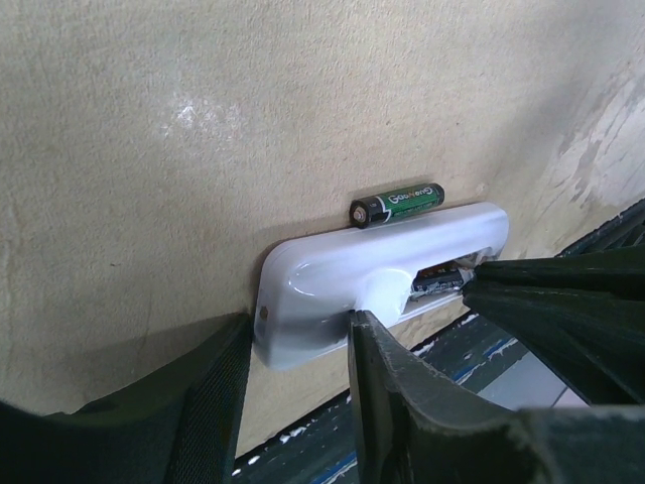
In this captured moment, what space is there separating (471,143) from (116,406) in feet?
0.533

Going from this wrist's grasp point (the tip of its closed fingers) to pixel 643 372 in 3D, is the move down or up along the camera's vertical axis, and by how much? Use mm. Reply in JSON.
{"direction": "down", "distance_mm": 19}

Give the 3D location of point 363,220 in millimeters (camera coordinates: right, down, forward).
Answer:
(14, -8, 153)

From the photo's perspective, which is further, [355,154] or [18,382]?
[355,154]

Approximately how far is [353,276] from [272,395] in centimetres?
7.5

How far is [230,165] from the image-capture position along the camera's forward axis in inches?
4.56

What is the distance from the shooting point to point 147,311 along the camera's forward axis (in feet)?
0.402

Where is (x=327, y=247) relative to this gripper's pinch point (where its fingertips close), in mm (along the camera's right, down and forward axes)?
(7, -24, -8)

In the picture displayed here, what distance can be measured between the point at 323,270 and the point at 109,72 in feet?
0.258

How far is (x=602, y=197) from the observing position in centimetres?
33.7

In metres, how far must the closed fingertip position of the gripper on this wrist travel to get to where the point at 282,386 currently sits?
0.054

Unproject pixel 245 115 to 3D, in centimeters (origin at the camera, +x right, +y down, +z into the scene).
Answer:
(-2.0, -3.2, 11.1)

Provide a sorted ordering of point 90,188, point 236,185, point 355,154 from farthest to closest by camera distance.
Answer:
point 355,154 > point 236,185 > point 90,188

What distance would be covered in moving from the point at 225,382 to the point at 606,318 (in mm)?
124

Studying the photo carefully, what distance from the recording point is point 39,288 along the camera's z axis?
0.100 metres

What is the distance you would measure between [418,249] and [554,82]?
114 millimetres

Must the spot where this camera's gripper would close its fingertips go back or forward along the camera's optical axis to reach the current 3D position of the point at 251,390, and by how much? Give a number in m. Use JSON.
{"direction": "forward", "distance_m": 0.025}

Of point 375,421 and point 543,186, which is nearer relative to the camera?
point 375,421

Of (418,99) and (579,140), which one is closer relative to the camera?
(418,99)

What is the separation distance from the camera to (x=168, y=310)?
4.99 inches

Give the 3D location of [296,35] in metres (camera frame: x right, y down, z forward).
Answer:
(-0.006, -0.052, 0.109)

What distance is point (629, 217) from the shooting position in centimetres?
41.3

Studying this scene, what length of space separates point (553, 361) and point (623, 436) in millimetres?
164

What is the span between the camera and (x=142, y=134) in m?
0.098

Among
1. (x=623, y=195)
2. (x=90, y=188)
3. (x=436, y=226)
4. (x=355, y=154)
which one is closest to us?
(x=90, y=188)

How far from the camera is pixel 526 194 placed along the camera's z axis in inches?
9.60

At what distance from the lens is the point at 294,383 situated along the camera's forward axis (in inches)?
7.51
